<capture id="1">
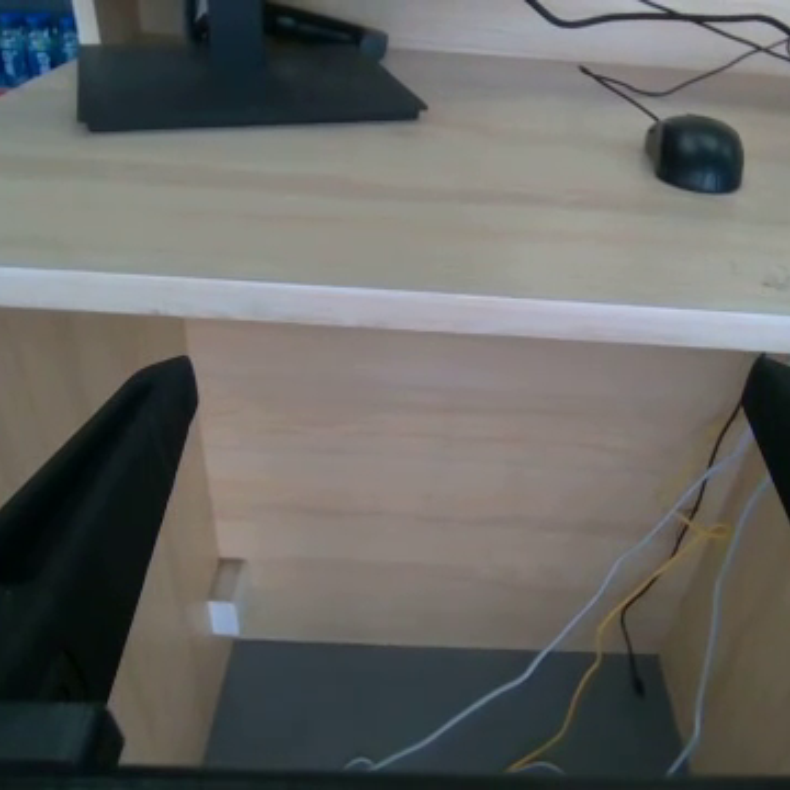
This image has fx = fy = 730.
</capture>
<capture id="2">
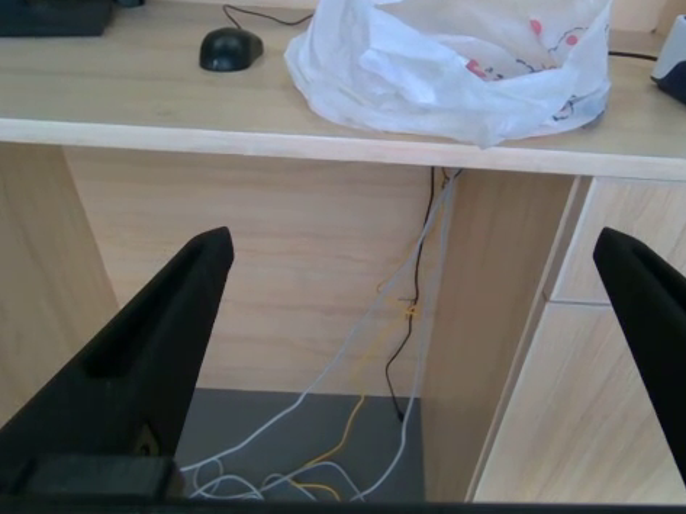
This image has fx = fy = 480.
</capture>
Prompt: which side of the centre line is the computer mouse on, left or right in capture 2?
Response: left

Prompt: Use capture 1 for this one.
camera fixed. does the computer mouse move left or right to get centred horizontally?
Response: left

